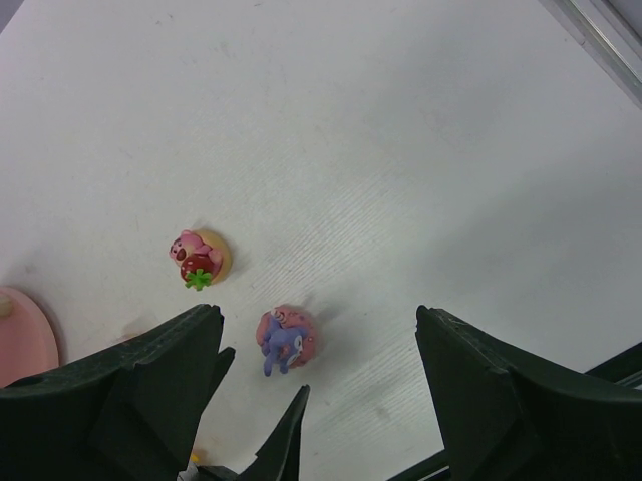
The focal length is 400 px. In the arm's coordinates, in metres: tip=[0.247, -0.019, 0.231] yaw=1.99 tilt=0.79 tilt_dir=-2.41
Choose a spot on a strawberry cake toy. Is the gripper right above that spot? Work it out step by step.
Strawberry cake toy: pixel (202, 255)
Where the gripper would land: (387, 231)
Error right in the image: about -0.176 m
Error up in the image: about -0.027 m
Image right, in the arm's axes = (cos(yaw), sin(yaw)) = (cos(1.99), sin(1.99)) = (-0.407, 0.913)
Image up, in the arm's axes = (-sin(yaw), cos(yaw)) = (-0.913, -0.407)
Move = error right * image right + error up * image up = -0.176 * (-0.407, 0.913) + (-0.027) * (-0.913, -0.407) = (0.096, -0.150) m
Target = tip + move = (0.247, -0.019) + (0.096, -0.150) = (0.343, -0.169) m
Length of the move = sqrt(0.096^2 + (-0.150)^2) = 0.178 m
Lined up (within 0.02 m)? 0.178 >= 0.02, so no
